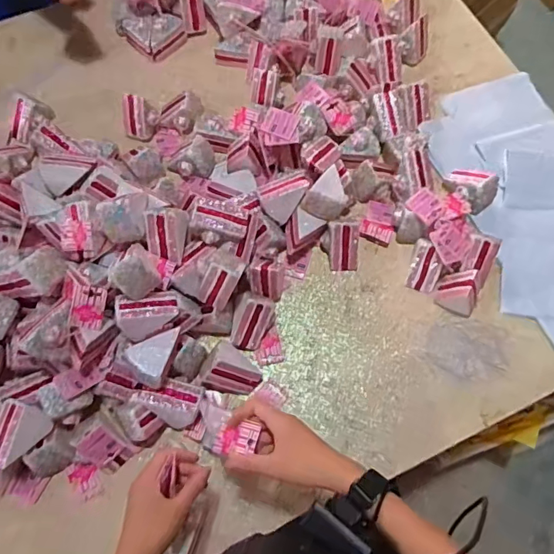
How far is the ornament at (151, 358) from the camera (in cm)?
69.7
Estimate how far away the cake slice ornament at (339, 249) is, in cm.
80.8
